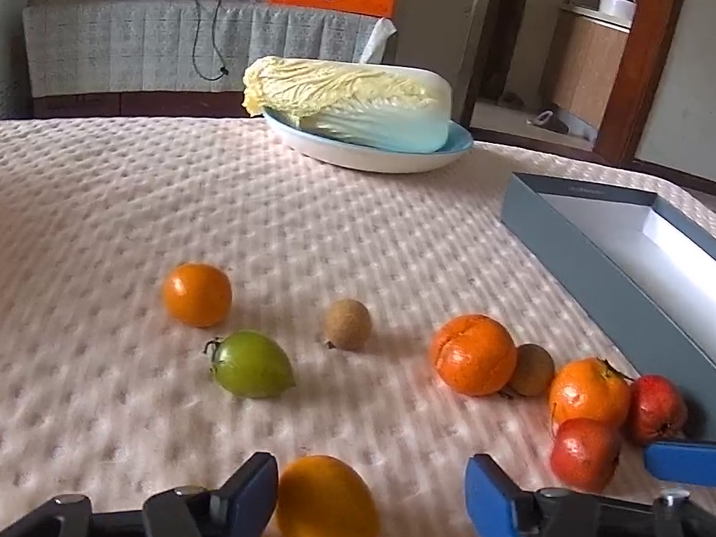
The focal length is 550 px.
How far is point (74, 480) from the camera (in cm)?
17.3
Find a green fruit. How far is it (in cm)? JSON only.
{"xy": [250, 366], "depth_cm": 21.4}
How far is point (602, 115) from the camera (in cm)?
277.7
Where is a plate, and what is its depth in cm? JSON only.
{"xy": [323, 149], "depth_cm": 42.4}
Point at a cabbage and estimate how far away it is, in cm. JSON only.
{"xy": [375, 106], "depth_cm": 45.4}
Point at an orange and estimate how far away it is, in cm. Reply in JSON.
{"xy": [473, 350], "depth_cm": 23.6}
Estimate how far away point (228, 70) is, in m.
1.550
